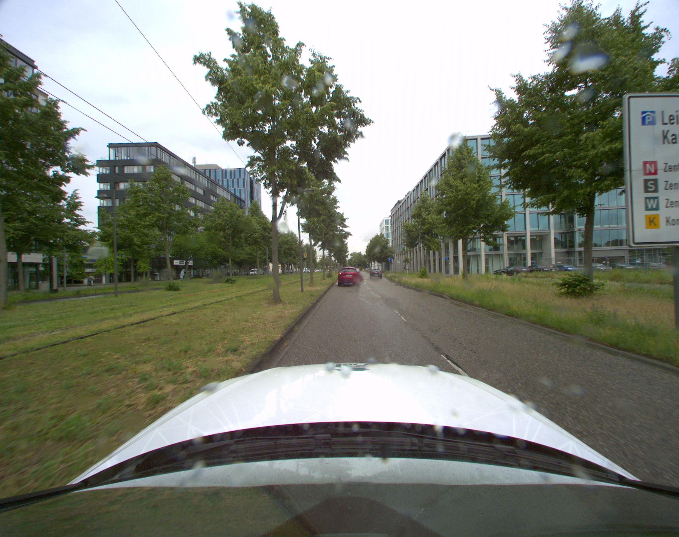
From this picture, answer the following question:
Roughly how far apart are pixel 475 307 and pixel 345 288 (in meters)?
11.6

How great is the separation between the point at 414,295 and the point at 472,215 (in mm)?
10339

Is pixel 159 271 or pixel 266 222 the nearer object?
pixel 266 222

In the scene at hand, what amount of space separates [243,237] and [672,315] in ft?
126

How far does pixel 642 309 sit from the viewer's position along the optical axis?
21.6ft

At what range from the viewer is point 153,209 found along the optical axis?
757 inches

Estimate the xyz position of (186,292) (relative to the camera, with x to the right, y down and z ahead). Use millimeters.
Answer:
(-11664, 1856, 18779)

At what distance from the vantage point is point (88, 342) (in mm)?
5291

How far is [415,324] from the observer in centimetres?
684

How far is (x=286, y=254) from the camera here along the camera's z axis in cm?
5802

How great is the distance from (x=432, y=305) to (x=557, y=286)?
701 centimetres

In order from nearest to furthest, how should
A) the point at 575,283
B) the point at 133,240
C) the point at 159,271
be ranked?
1. the point at 575,283
2. the point at 133,240
3. the point at 159,271

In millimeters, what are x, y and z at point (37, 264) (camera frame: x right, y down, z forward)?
(-38579, -297, 31979)

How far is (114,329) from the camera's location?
6259 mm

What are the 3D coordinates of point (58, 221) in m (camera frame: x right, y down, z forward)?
(-24.07, -3.76, 21.39)

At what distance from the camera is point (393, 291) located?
54.8 feet

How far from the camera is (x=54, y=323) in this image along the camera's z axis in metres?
7.43

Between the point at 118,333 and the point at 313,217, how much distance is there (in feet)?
45.6

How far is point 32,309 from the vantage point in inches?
427

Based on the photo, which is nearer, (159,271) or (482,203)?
(482,203)

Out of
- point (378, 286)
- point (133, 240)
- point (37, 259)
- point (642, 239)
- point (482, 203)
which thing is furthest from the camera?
point (37, 259)

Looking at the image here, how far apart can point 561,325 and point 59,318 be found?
1450 centimetres

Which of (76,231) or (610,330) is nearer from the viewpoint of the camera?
(610,330)
